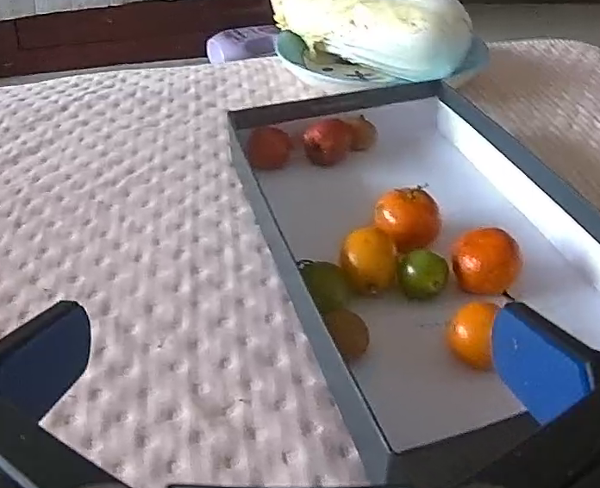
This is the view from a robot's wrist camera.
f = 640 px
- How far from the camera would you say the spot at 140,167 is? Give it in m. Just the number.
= 0.474
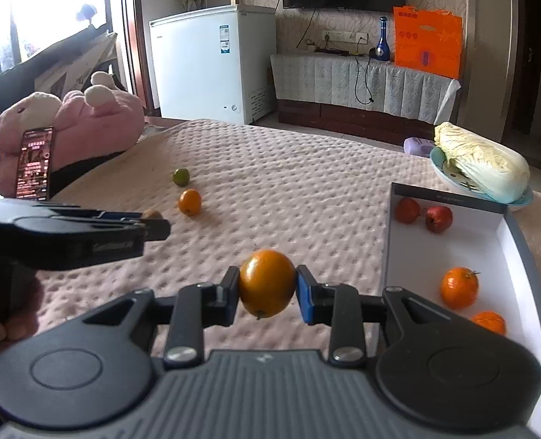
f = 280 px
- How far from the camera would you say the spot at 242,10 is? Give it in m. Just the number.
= 1.405
